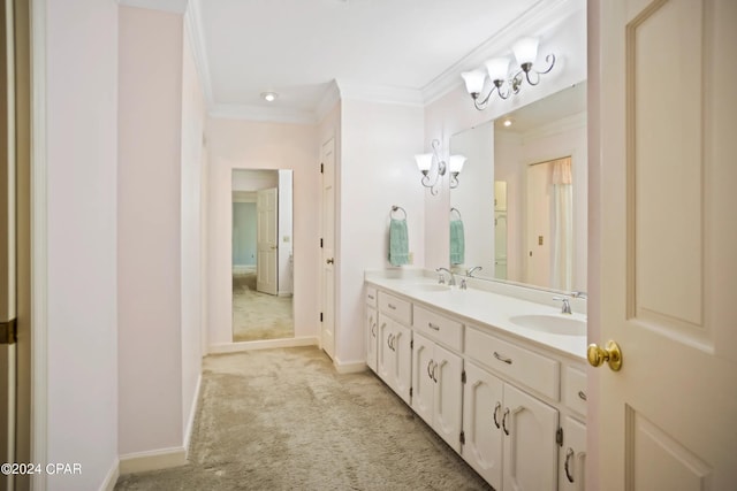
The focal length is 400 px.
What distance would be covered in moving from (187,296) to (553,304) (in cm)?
207

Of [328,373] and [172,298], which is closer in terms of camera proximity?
[172,298]

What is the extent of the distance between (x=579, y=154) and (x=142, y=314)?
2.37 m

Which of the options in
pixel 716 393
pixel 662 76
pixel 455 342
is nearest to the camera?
pixel 716 393

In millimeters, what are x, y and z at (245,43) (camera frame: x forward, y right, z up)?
(2689, -821, 1356)

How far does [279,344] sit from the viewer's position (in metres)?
4.21

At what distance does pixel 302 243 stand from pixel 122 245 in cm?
233

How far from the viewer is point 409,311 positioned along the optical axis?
2.63 m

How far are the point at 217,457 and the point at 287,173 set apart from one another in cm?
285

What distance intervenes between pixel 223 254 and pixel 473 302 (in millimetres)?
2670

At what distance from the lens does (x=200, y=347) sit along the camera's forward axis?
3.59 metres

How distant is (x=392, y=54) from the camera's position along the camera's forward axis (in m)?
2.84

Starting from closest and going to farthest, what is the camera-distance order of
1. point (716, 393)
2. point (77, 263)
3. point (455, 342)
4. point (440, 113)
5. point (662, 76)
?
1. point (716, 393)
2. point (662, 76)
3. point (77, 263)
4. point (455, 342)
5. point (440, 113)

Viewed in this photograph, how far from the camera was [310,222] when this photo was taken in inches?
169

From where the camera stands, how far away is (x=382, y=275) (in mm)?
3529

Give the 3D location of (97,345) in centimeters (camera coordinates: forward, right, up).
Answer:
(174, -117, -43)

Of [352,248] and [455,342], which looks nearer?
[455,342]

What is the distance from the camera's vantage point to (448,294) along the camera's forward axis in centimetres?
266

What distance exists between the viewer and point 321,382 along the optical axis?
3244 mm

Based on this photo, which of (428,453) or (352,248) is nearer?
(428,453)

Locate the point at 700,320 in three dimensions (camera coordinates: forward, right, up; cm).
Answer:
(65, 54, -12)

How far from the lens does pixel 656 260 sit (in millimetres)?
764

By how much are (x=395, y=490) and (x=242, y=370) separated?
206 cm
